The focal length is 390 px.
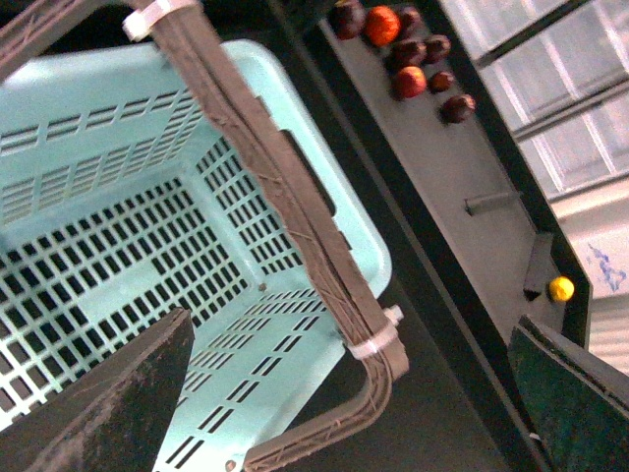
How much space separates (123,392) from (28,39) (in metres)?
0.219

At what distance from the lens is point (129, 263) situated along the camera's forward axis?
17.08 inches

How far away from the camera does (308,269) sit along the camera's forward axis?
0.218 metres

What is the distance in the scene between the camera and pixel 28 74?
0.752 feet

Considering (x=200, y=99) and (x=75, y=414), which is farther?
(x=200, y=99)

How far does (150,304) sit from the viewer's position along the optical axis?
0.435 m

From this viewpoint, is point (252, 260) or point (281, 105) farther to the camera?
point (252, 260)

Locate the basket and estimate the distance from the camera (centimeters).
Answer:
(129,226), 44.5 centimeters

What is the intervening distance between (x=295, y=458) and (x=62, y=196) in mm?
322

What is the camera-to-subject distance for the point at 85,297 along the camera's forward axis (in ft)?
1.294

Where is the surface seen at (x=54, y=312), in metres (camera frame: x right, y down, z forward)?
(-0.250, 0.070, 0.374)

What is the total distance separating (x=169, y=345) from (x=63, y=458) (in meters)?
0.029

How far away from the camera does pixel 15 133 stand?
252 mm

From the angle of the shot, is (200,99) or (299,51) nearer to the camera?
(200,99)

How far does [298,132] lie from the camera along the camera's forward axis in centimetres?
40.1

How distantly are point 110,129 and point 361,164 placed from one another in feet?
1.456

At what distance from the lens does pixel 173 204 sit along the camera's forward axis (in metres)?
0.484

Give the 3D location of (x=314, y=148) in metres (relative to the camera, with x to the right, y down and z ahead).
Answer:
(0.001, -0.093, 0.401)
